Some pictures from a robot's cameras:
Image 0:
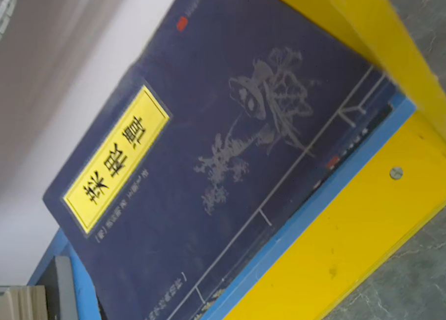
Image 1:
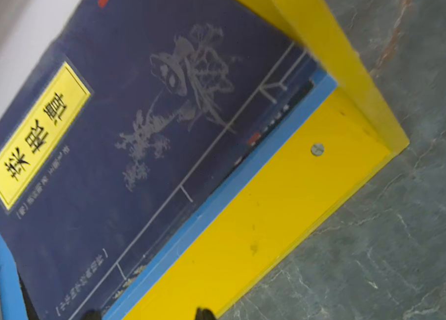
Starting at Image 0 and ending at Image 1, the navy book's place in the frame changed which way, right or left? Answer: Left.
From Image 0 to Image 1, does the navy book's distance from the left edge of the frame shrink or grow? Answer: Shrink.
